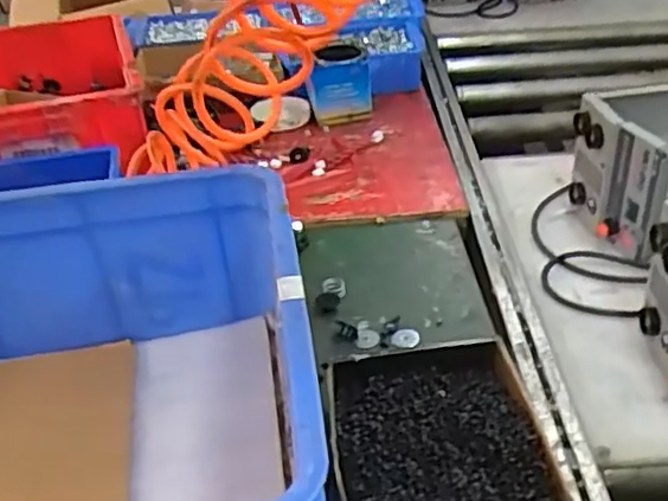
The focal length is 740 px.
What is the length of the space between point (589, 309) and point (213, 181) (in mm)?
432

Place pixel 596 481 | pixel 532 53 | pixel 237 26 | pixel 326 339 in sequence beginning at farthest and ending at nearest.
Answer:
pixel 532 53 → pixel 326 339 → pixel 596 481 → pixel 237 26

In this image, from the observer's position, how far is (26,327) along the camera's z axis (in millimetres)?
753

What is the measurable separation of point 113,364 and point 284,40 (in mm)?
394

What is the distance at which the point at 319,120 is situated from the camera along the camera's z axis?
122.0cm

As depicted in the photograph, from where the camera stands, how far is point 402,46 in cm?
135.9

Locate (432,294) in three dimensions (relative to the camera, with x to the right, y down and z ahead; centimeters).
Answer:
(11.3, 5.0, 83.0)

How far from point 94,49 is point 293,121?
0.343 m

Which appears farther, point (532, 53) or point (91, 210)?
point (532, 53)

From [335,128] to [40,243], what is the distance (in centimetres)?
60.4

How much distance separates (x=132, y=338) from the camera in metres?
0.775

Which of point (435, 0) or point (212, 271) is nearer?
point (212, 271)

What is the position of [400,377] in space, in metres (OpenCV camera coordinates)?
(0.062, 0.118, 0.677)

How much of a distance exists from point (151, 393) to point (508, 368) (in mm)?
344

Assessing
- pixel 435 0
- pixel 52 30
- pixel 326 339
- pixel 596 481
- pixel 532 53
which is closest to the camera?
pixel 596 481

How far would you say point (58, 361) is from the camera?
0.774 metres

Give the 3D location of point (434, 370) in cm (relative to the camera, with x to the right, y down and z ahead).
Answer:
(9.4, 11.2, 68.1)

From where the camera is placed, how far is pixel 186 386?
726mm

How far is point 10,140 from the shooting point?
39.60 inches

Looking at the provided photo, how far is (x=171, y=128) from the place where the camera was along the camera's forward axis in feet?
2.404

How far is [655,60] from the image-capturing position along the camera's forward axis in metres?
1.501

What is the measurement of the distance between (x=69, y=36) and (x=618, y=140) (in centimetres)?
89.5

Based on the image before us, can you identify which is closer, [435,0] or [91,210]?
[91,210]
